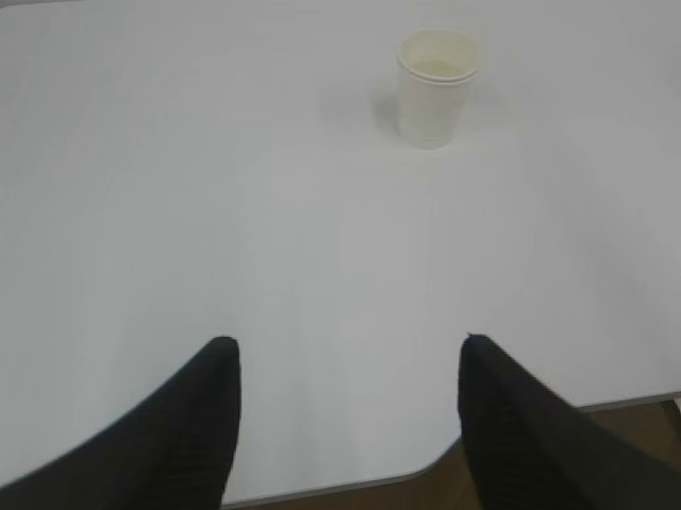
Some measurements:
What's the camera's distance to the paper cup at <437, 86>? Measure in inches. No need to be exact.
Approximately 17in
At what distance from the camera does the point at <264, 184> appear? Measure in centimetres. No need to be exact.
Approximately 46cm
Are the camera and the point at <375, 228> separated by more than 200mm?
Yes
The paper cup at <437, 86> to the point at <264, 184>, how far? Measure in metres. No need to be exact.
Approximately 0.17m
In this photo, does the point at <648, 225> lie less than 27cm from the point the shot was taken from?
No
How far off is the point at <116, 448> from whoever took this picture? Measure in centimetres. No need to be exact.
Approximately 8cm
